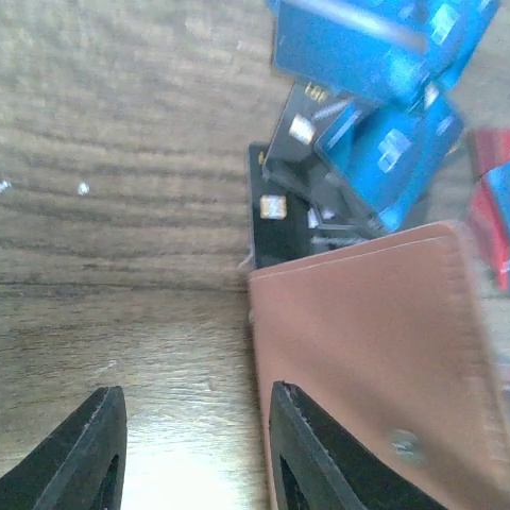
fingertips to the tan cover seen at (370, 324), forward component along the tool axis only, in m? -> 0.018
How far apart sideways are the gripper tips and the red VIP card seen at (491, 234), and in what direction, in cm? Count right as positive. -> 15.1
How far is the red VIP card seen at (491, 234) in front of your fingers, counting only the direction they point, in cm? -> 12.7
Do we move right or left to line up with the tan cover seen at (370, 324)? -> right
